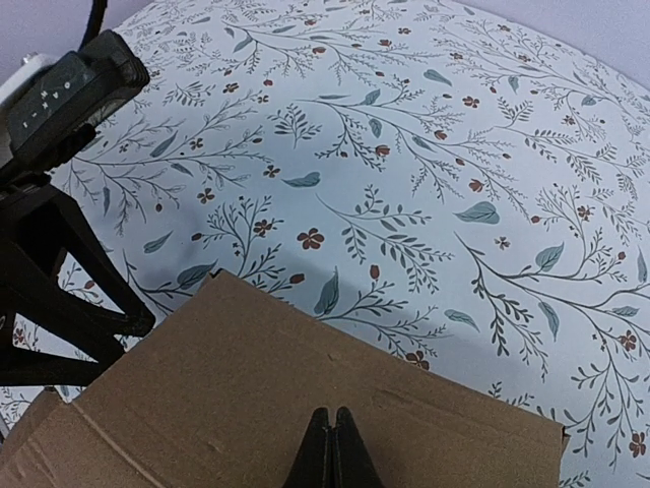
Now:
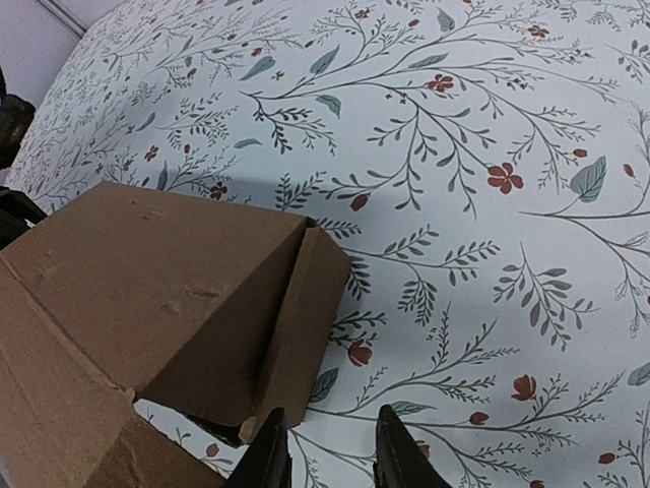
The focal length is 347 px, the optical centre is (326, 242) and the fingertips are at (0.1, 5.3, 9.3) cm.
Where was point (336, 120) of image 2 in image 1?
[552, 342]
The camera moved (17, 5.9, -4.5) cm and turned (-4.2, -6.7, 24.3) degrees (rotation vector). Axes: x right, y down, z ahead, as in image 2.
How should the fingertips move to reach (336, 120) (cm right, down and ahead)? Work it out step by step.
Same point in image 1: (552, 342)
Lens distortion: too large to triangulate
Estimated depth ≈ 21.1 cm
Right of the camera ≈ 0.6 cm
Down from the camera ≈ -7.7 cm
Offset = (right, down, depth) − fingertips = (0.6, -7.7, 21.1) − (0.1, 5.3, 9.3) = (0.5, -13.0, 11.8) cm
Is that point where the fingertips would close? no
